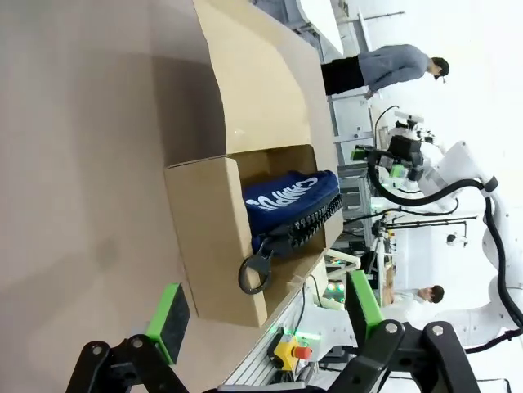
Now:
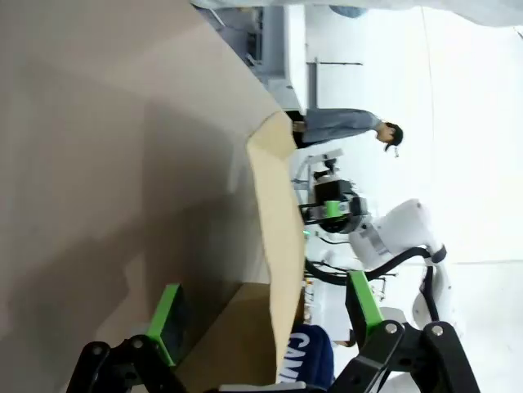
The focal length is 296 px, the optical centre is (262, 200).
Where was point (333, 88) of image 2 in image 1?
[383, 39]
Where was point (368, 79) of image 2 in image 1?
[414, 25]
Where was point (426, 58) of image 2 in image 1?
out of view
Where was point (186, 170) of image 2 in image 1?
[180, 43]
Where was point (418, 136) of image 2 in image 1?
[476, 73]
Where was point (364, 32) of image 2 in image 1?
out of view
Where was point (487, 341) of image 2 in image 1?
out of view
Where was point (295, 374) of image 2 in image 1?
[295, 198]
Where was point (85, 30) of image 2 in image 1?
out of view
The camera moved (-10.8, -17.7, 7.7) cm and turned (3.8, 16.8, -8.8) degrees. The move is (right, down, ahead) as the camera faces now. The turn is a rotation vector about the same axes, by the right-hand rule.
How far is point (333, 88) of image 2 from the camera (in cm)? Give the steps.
Match in image 1: (383, 39)
Lens distortion: too large to triangulate
Depth ≈ 371.1 cm
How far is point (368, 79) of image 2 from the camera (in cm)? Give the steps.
Match in image 1: (414, 25)
Lens distortion: too large to triangulate
Depth ≈ 358.0 cm
